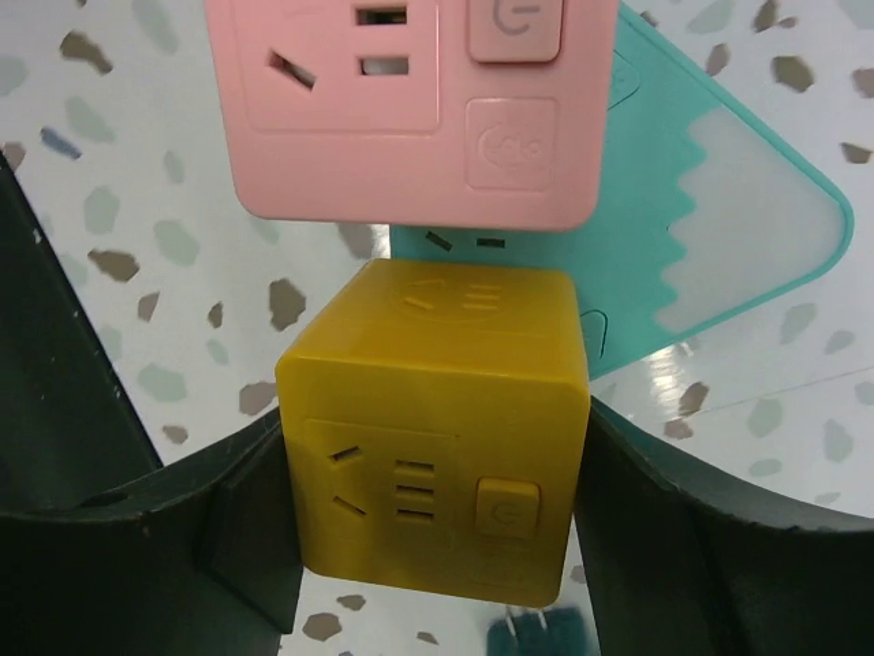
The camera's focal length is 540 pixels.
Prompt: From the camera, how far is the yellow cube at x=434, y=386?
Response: 9.6cm.

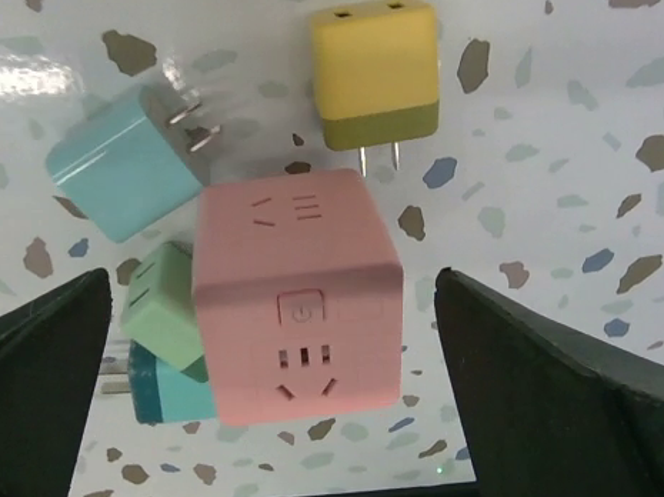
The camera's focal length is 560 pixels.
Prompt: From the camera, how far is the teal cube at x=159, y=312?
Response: 21.1cm.

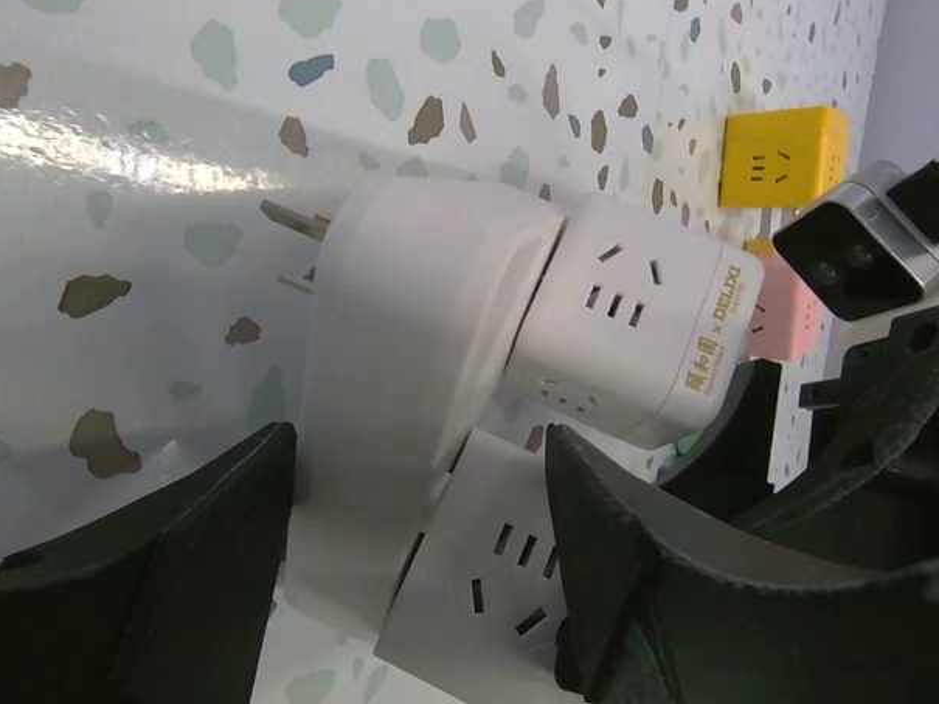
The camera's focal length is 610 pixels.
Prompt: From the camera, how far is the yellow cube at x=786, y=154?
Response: 36.3cm.

